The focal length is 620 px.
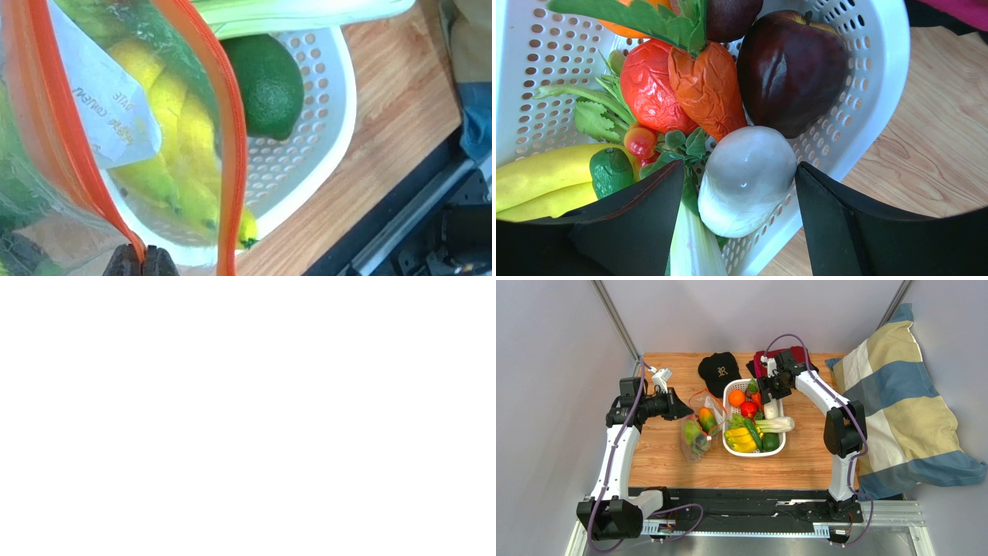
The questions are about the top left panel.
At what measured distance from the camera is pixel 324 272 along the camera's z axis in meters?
0.57

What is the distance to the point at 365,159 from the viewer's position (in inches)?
24.64

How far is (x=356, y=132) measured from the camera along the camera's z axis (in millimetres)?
621

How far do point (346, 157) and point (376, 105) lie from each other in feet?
0.25

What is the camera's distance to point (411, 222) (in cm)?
65.8

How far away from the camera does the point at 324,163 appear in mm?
442

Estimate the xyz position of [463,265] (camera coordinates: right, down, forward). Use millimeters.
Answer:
(224, 136, 683)

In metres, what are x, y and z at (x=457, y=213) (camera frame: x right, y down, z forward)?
(0.214, 0.080, 0.674)

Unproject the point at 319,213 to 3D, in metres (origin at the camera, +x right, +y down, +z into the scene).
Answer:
(0.063, 0.069, 0.567)

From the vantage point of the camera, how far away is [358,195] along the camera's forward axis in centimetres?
61.1

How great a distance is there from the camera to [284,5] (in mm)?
426

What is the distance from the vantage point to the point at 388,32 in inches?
26.93

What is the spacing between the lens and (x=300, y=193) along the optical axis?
1.378 ft
